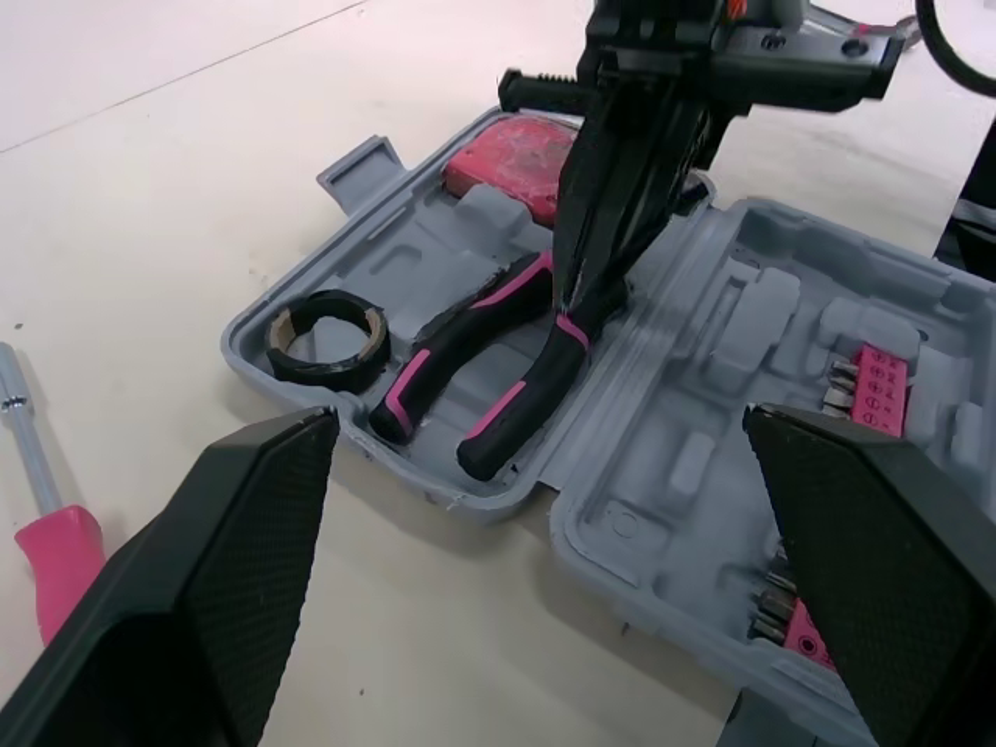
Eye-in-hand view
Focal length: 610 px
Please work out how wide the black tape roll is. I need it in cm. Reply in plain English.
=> Maybe 4.3 cm.
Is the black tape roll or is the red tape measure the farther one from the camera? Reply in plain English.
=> The red tape measure is further.
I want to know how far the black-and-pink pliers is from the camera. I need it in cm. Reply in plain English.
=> 18.7 cm from the camera.
